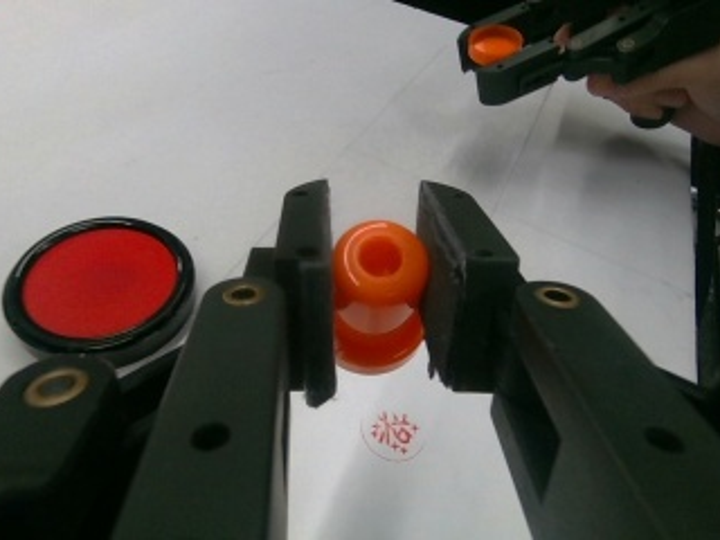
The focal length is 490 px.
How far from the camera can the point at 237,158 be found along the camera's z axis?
26.6 centimetres

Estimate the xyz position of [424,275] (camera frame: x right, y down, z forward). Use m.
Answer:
(0.013, 0.001, 0.099)

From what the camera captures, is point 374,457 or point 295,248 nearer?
point 295,248

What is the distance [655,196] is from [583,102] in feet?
0.359

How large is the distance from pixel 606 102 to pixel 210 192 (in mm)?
314

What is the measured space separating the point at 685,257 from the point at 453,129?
6.03 inches

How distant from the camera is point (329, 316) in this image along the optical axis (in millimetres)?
82

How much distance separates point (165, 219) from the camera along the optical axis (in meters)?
0.227

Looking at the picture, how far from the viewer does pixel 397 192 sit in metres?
0.269

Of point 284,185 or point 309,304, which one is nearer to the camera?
point 309,304

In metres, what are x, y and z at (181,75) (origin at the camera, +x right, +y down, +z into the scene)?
(-0.117, -0.127, 0.314)

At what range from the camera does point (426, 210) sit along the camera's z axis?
0.105 m

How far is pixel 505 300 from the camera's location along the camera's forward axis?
0.275 feet

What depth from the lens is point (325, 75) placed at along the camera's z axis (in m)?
0.344

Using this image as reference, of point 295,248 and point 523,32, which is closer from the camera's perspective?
point 295,248

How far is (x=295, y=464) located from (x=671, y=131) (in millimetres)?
366

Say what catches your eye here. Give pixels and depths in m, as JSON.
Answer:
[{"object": "orange stamp", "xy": [379, 295], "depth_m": 0.096}]

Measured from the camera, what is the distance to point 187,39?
1.137ft
